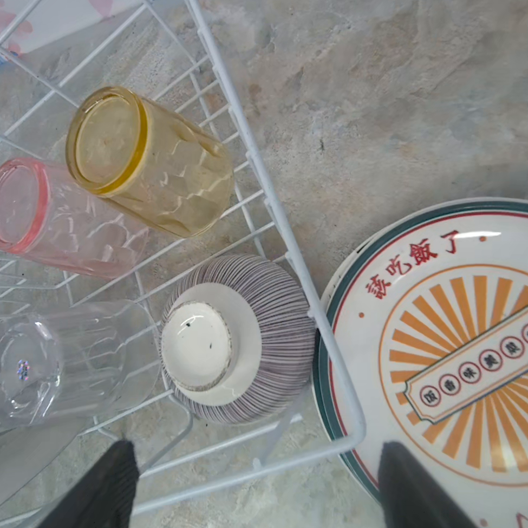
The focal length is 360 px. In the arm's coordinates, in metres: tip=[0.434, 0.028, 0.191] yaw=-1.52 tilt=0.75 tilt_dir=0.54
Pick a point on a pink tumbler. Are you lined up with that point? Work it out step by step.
Pink tumbler: at (51, 223)
Where the gripper would land if lowered vertically: (348, 381)
Offset right in the picture ≈ -0.176 m
Offset up in the picture ≈ 0.096 m
Picture right, in the arm's axes = (cos(yaw), sin(yaw)) = (cos(-1.52), sin(-1.52)) = (0.051, -0.999)
Picture up, in the arm's axes = (-sin(yaw), cos(yaw)) = (0.999, 0.051)
Move = offset right * picture right + offset up * picture up = -0.176 * (0.051, -0.999) + 0.096 * (0.999, 0.051) = (0.087, 0.181) m
New position = tip + move = (0.434, 0.028) + (0.087, 0.181) = (0.521, 0.209) m
Length of the move = sqrt(0.087^2 + 0.181^2) = 0.201 m
Lined up (within 0.02 m)? 0.201 >= 0.02, so no
